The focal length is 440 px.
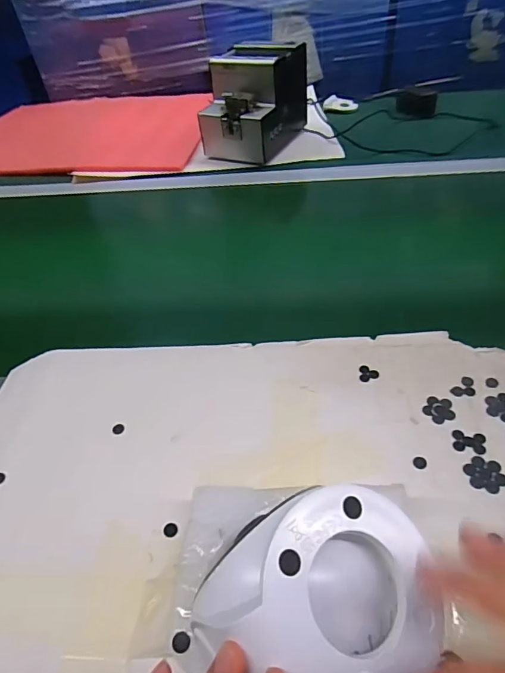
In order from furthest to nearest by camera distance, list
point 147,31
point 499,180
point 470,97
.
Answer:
point 499,180 → point 147,31 → point 470,97

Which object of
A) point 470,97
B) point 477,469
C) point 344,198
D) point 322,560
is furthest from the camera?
point 344,198

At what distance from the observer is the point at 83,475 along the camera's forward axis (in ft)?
1.217

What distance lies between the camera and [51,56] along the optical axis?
3.402 ft

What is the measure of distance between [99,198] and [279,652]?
4.302ft

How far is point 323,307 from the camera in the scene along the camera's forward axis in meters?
1.559

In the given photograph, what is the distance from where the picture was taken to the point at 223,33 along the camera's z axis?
1006 millimetres

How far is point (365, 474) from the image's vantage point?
0.343 m

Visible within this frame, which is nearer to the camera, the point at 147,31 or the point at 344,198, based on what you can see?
the point at 147,31

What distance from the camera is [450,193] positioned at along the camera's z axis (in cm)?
126.5

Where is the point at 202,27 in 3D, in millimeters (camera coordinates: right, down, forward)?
(-113, -700, 1000)

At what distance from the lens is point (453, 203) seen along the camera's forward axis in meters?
1.271

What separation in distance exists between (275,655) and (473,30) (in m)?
1.223

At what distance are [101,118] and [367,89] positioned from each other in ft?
2.074

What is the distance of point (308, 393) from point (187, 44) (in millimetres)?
977

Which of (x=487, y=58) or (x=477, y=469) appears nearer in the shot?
(x=477, y=469)

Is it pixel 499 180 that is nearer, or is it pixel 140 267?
pixel 499 180

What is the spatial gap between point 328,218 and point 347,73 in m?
0.433

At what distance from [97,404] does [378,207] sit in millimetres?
1176

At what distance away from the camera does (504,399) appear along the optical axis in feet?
1.258

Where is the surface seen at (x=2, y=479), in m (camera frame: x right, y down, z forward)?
(-0.208, 0.119, 0.369)

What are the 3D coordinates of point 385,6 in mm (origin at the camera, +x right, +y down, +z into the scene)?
(283, -705, 946)

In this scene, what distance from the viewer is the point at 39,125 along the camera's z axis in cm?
100.3
